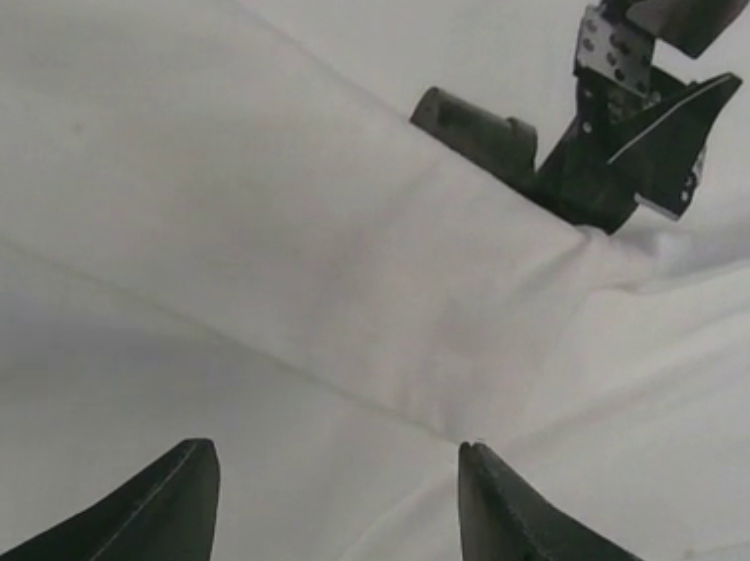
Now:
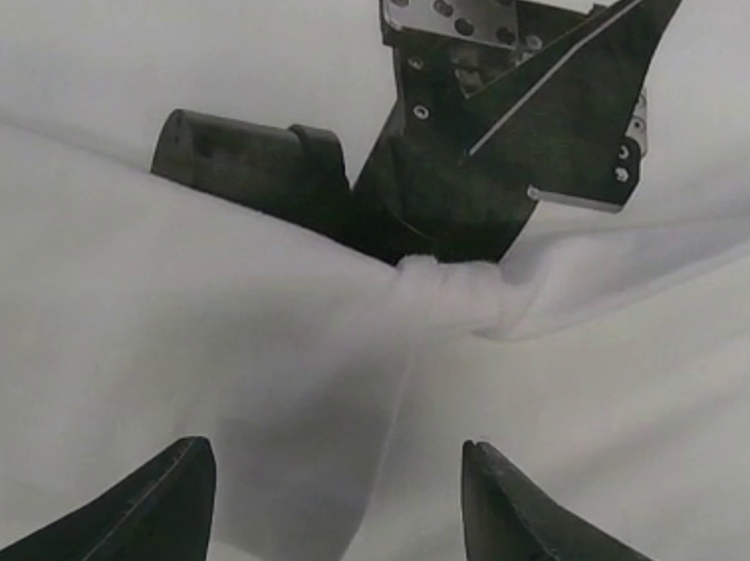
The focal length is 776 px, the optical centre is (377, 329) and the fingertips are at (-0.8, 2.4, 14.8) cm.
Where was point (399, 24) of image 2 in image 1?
[584, 63]
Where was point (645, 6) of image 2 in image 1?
[717, 89]
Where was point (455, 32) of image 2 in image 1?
[613, 77]
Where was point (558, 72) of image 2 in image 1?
[665, 120]
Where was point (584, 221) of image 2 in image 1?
[662, 222]
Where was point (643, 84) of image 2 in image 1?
[706, 139]
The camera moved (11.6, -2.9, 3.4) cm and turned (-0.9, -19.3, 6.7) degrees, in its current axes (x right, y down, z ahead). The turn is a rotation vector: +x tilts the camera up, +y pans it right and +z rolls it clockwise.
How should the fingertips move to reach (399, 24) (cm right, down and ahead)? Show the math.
Match in image 1: (584, 63)
Lens distortion: small
Without the rotation = (584, 63) rotated by (0.9, 19.3, -6.7) degrees = (865, -38)
Parallax in x = 865 − 399 = 466 px
Pixels from centre = 865 − 377 = 488 px
Depth = (focal length × move right − pixels from centre × move ahead) ÷ parallax = (776 × 11.6 − 488 × 3.4) ÷ 466 = (9001.6 − 1659.2) ÷ 466 = 7342.4 ÷ 466 = 15.8 cm
Right of the camera = (x − centre x) × depth ÷ focal length = (399 − 377) × 15.8 ÷ 776 = 0.4 cm
Down from the camera = (y − centre y) × depth ÷ focal length = (24 − 329) × 15.8 ÷ 776 = -6.2 cm
Offset = (right, down, depth) − fingertips = (0.4, -6.2, 15.8) − (-0.8, 2.4, 14.8) = (1.2, -8.6, 1.0) cm
Between the fingers? no
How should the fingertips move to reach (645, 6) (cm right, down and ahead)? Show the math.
Match in image 1: (717, 89)
Lens distortion: small
Without the rotation = (717, 89) rotated by (0.9, 19.3, -6.7) degrees = (1059, -50)
Parallax in x = 1059 − 645 = 414 px
Pixels from centre = 1059 − 377 = 682 px
Depth = (focal length × move right − pixels from centre × move ahead) ÷ parallax = (776 × 11.6 − 682 × 3.4) ÷ 414 = (9001.6 − 2318.8) ÷ 414 = 6682.8 ÷ 414 = 16.1 cm
Right of the camera = (x − centre x) × depth ÷ focal length = (645 − 377) × 16.1 ÷ 776 = 5.6 cm
Down from the camera = (y − centre y) × depth ÷ focal length = (6 − 329) × 16.1 ÷ 776 = -6.7 cm
Offset = (right, down, depth) − fingertips = (5.6, -6.7, 16.1) − (-0.8, 2.4, 14.8) = (6.4, -9.1, 1.3) cm
Between the fingers? no
